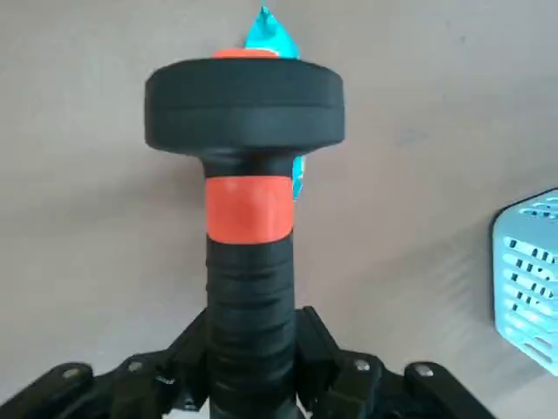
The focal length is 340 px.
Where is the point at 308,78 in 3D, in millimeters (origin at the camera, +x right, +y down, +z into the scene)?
(6, -32, 81)

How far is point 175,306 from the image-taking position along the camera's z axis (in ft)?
0.937

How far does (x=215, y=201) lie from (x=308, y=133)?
3.2 centimetres

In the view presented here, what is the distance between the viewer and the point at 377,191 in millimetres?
320

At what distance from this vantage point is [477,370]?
42.7 cm

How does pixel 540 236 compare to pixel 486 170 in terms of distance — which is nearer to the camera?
pixel 540 236

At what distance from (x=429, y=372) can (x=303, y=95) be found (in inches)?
3.27

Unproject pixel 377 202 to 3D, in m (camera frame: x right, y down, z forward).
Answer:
(0.092, -0.011, 0.323)

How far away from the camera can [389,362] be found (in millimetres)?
376

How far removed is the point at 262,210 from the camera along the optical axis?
9.3 cm

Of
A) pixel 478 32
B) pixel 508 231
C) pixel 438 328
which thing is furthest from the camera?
pixel 438 328

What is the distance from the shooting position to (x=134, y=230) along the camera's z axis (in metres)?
0.262

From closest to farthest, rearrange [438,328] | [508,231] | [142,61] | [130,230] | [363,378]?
[363,378] < [142,61] < [130,230] < [508,231] < [438,328]

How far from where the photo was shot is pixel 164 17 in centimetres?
23.5

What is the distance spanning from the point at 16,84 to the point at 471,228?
1.384 ft

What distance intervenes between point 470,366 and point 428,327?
0.332 ft

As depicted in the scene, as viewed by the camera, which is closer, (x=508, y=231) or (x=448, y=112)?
(x=448, y=112)

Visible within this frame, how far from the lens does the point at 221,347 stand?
101 millimetres

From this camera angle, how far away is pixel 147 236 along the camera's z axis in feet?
0.872

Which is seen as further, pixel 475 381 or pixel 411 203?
pixel 475 381

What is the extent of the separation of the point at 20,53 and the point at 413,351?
1.462 feet

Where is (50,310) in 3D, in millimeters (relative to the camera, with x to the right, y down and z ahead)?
(-177, 74, 256)

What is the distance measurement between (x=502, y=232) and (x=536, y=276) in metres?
0.053
